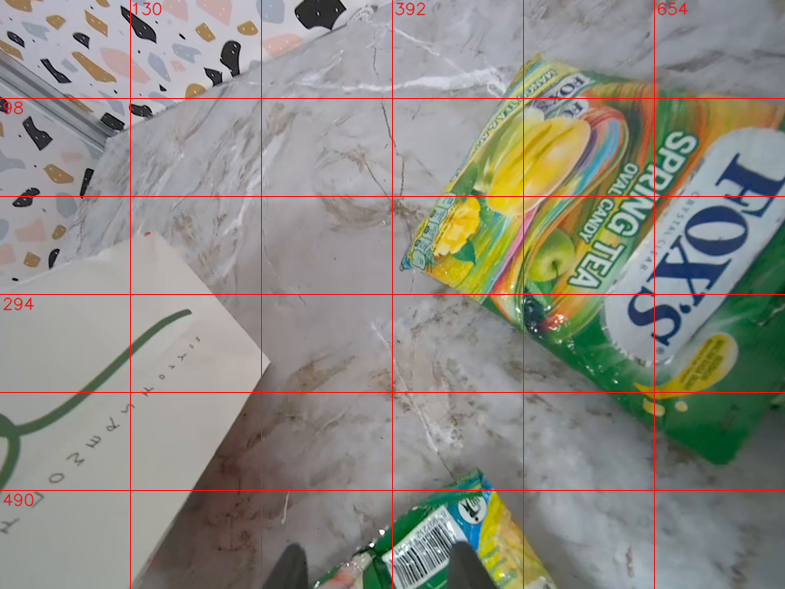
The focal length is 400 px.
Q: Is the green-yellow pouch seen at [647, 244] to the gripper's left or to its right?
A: Right
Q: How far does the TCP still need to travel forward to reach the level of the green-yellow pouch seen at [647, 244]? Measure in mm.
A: 95 millimeters
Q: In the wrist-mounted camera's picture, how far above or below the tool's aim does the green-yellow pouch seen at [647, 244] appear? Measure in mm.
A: 48 millimeters up
